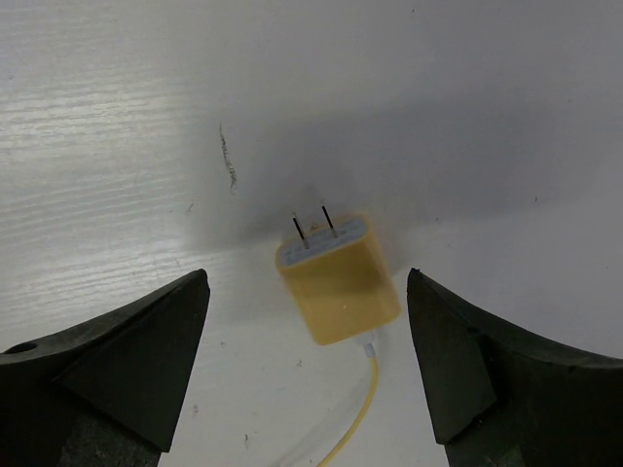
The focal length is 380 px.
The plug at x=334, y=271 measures 1.5 inches across.
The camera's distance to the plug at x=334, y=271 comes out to 5.9 inches.
